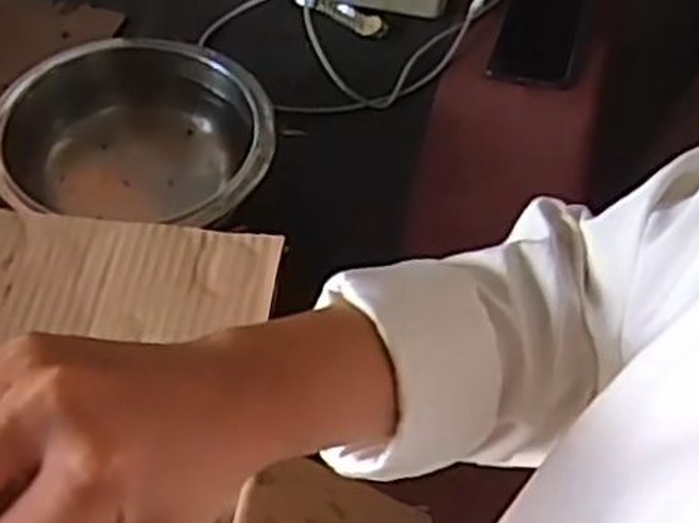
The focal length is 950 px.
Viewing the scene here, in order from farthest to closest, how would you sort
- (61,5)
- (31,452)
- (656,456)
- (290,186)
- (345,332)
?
(61,5)
(290,186)
(345,332)
(656,456)
(31,452)

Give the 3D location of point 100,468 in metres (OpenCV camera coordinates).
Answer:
(-0.061, 0.050, 0.229)

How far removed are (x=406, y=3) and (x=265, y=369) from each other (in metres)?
0.733

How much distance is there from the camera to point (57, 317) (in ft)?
1.808

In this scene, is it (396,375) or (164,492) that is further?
(396,375)

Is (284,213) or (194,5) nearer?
(284,213)

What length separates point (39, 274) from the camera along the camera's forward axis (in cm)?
56.0

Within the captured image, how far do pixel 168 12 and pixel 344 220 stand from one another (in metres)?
0.315

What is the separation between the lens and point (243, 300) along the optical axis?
55.3cm

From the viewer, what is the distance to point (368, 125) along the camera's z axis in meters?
0.870

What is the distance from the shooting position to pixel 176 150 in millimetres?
799

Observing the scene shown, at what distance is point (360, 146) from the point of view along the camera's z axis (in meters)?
0.859

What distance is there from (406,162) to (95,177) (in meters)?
0.280

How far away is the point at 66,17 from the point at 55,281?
46.6cm

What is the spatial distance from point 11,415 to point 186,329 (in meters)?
0.321

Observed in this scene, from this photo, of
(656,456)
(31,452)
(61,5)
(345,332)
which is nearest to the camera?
(31,452)

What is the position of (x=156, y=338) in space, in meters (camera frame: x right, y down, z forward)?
(-0.114, 0.045, 0.552)

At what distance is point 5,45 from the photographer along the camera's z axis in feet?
2.991

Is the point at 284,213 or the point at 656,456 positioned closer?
the point at 656,456

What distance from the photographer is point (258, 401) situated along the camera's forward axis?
11.25 inches

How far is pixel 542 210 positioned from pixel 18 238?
13.10 inches

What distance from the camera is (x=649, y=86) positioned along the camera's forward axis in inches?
62.32

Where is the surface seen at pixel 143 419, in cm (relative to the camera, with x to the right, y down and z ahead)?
(-5.4, 4.1, 24.5)
